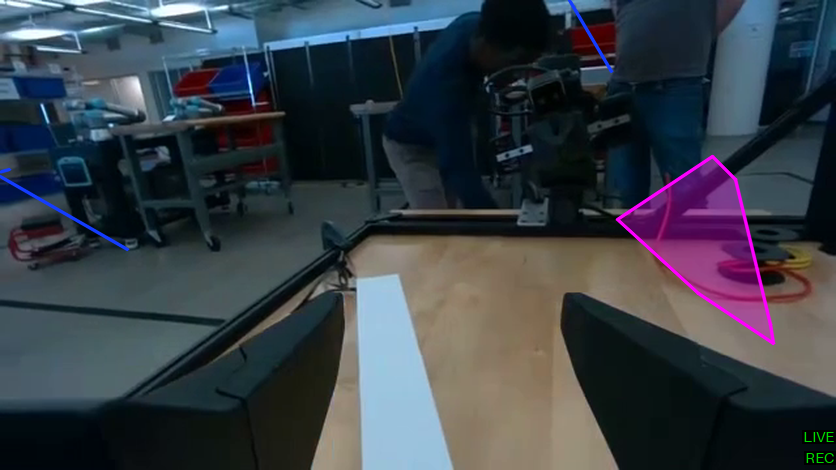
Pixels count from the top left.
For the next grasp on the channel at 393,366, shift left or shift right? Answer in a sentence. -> The side of the gripper that the channel at 393,366 is on is the left.
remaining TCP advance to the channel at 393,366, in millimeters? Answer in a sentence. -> The approach depth from the fingertips to the channel at 393,366 is about 172 millimetres.
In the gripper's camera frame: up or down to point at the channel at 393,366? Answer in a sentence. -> In the wrist camera frame, the gripper points at the channel at 393,366 by going down.
